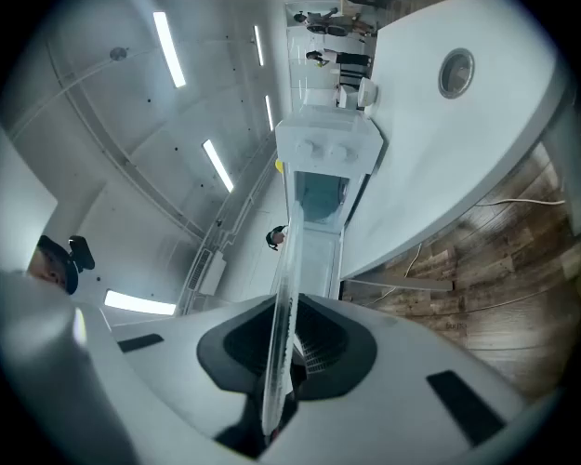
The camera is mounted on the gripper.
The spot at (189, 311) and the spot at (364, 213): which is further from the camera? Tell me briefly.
the spot at (189, 311)
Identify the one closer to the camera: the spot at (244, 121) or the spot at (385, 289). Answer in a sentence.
The closer one is the spot at (385, 289).
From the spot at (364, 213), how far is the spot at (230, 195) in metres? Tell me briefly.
Roughly 3.15m.
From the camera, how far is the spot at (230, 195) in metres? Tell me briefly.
Approximately 2.99m.
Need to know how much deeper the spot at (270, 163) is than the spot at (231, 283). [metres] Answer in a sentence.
That's about 0.91m.
